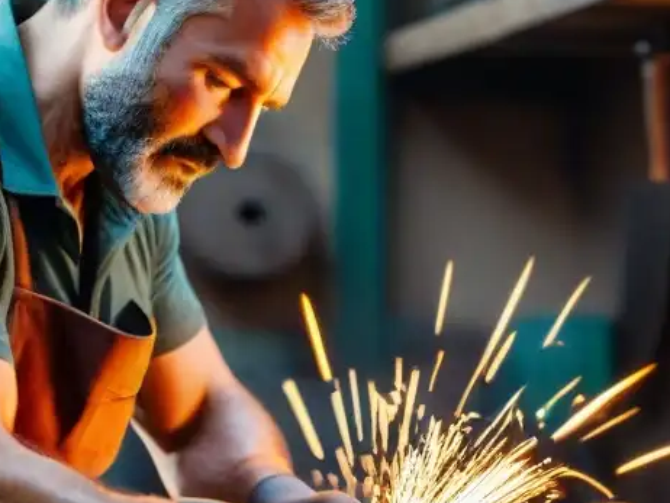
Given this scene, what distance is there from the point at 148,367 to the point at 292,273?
1.58m

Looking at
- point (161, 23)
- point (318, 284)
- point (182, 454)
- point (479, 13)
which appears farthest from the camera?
point (318, 284)

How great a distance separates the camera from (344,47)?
4.02 metres

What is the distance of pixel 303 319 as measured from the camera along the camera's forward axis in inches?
164

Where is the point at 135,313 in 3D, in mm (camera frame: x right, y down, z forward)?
(-229, 72, 2341)

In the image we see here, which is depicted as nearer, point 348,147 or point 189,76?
point 189,76

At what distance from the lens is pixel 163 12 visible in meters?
2.10

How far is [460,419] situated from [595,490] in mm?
294

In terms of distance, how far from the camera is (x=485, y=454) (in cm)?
313

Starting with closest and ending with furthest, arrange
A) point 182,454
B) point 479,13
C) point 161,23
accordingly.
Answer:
point 161,23 → point 182,454 → point 479,13

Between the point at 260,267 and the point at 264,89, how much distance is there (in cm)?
191

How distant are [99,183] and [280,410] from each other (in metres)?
1.51

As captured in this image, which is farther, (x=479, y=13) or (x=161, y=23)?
(x=479, y=13)

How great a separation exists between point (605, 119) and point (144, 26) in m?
2.09

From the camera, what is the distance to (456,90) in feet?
13.6

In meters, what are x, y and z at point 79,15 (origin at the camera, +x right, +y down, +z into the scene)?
(-0.27, -0.25, 2.19)

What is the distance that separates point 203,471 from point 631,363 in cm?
125

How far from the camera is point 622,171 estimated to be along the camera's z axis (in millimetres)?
4016

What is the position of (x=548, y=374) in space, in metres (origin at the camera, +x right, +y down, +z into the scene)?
(0.38, 0.22, 3.69)

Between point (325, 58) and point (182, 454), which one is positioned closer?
point (182, 454)

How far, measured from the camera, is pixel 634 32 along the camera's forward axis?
11.8 ft

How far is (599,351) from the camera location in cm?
370

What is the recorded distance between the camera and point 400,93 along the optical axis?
4.11 m
